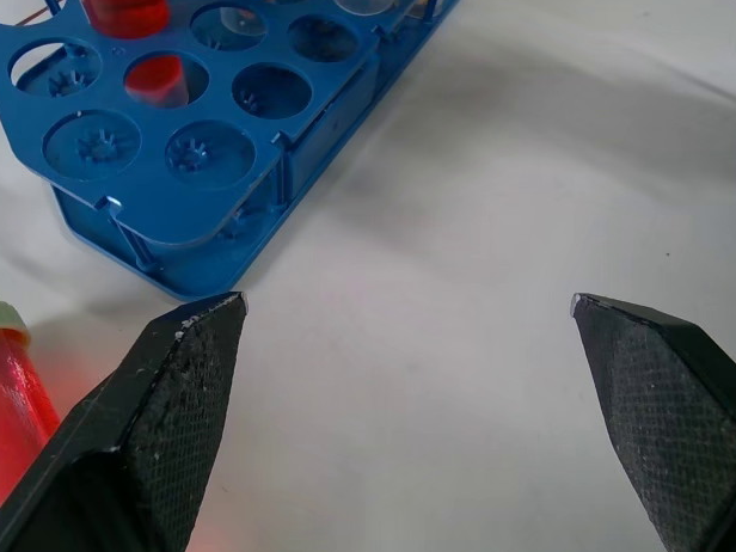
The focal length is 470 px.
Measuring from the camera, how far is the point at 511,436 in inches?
6.56

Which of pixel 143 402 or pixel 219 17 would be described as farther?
pixel 219 17

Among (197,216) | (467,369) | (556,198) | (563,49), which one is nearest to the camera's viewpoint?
(197,216)

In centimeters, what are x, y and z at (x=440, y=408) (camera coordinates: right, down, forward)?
(2.6, 4.7, 17.0)

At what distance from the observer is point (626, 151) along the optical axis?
241 mm

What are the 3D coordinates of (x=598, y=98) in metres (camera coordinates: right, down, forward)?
(0.125, -0.096, 0.255)

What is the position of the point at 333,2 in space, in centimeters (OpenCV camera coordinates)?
(-1.4, -11.1, 19.0)

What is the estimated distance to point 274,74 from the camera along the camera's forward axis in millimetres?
178

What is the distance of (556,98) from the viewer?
25.1cm

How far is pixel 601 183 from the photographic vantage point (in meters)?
0.229

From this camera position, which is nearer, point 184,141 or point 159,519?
point 159,519

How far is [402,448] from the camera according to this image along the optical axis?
0.531ft

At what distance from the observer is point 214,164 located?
16.6 centimetres

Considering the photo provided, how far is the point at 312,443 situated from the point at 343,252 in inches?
2.97

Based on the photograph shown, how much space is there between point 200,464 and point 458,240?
0.494ft

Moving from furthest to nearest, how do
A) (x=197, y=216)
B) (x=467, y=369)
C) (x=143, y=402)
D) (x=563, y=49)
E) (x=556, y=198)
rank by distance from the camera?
(x=563, y=49) > (x=556, y=198) > (x=467, y=369) > (x=197, y=216) > (x=143, y=402)

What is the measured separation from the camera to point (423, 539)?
0.491 ft

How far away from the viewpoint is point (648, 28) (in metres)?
0.287

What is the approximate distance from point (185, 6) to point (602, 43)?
0.231 meters

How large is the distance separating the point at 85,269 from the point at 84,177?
0.042 metres

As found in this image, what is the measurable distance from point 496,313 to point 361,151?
95mm

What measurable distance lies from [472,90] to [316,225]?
0.117 m

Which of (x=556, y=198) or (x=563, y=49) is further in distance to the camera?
(x=563, y=49)
